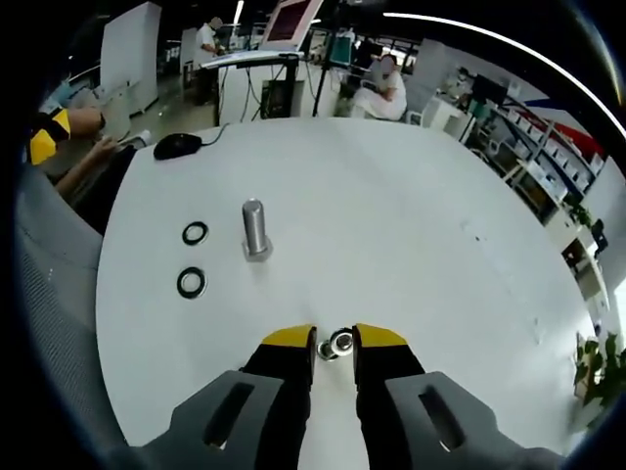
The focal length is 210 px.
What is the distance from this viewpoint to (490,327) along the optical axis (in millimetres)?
196

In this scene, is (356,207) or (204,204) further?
(356,207)

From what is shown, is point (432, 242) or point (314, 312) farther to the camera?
point (432, 242)

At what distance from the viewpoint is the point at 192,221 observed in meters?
0.222

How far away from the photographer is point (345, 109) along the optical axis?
184.8 centimetres

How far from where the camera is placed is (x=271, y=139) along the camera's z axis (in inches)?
15.07

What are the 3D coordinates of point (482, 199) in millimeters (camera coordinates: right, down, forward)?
(407, -89, 422)

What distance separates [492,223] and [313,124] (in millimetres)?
493

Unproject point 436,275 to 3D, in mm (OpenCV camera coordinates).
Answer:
(144, 55, 238)

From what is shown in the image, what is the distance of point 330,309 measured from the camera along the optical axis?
0.190m

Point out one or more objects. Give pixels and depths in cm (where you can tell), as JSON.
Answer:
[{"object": "white counter", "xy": [411, 235], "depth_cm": 27.7}, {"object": "small metal nut", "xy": [338, 343]}, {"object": "upright threaded stud", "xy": [254, 229], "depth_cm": 18.0}]

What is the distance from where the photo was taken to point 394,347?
76 millimetres

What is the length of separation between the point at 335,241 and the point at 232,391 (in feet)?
0.680

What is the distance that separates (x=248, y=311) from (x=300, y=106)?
207.8 cm

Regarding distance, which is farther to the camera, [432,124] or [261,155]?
[432,124]

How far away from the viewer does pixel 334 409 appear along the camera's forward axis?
12.8 cm

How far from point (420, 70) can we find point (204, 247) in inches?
212.50

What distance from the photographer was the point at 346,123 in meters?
0.517
